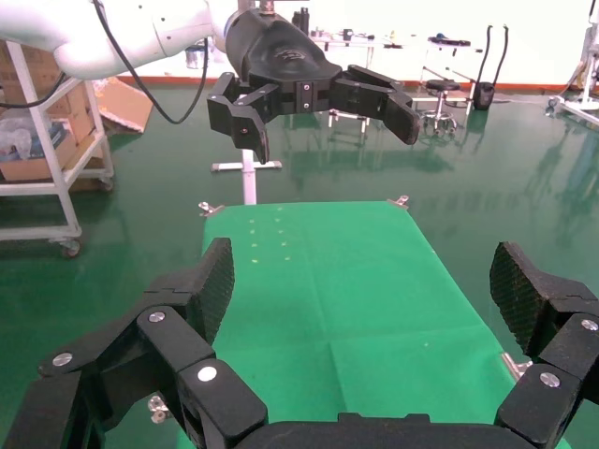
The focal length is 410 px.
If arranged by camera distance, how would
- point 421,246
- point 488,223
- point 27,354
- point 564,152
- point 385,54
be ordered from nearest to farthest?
point 421,246 → point 27,354 → point 488,223 → point 564,152 → point 385,54

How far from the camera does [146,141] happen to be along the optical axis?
10.658 feet

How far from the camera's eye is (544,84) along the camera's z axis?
4.47m

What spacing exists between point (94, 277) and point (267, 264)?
116.6cm

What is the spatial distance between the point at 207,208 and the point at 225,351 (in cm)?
58.5

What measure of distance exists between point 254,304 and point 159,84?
3624 mm

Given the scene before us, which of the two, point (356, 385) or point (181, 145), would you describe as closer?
point (356, 385)

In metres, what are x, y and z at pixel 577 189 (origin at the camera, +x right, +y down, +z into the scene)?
(1.841, -0.234, 2.532)

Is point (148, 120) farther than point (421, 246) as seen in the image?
Yes

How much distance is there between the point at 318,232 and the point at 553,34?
455.7 cm

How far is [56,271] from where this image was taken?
1.90 metres

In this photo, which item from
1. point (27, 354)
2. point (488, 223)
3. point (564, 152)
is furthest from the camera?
point (564, 152)

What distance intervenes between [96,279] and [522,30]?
4579mm

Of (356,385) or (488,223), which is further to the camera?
(488,223)

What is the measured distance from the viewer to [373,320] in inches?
33.20

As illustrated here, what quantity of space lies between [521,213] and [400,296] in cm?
178.4

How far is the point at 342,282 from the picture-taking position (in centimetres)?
95.6

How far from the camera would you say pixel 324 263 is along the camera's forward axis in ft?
3.35

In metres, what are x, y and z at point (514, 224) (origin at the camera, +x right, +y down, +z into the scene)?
(1.222, -0.003, 2.210)

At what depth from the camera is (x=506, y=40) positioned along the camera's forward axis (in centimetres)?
406.9

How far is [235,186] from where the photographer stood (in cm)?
256.8

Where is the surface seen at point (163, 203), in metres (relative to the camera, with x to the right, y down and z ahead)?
(-0.764, -0.118, 2.398)

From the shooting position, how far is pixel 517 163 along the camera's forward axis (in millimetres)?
2917
